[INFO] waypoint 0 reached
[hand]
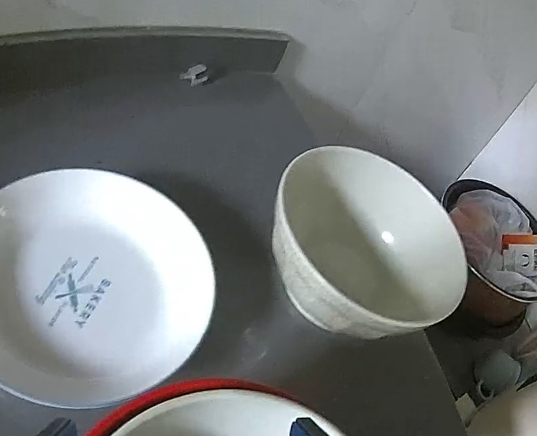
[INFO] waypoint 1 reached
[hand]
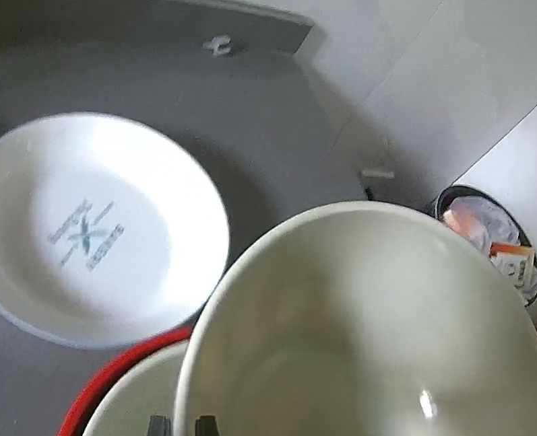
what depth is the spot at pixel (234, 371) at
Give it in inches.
It's 6.6in away.

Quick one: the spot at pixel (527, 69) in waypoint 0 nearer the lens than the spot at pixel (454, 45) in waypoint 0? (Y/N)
N

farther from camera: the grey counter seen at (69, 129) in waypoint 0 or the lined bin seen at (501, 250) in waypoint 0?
Probably the lined bin.

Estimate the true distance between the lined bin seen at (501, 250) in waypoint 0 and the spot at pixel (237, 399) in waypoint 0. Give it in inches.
It's about 23.5in.

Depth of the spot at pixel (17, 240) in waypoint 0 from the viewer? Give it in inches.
It's about 12.0in away.

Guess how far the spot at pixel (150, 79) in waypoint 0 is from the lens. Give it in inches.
Somewhere near 18.7in.

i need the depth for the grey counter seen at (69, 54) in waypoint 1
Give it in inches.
Its depth is about 16.0in.

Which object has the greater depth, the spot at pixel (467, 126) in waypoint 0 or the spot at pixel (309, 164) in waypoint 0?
The spot at pixel (467, 126) in waypoint 0 is more distant.

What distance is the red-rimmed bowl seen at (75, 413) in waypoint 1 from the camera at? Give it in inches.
The camera is 6.9in from the red-rimmed bowl seen at (75, 413) in waypoint 1.

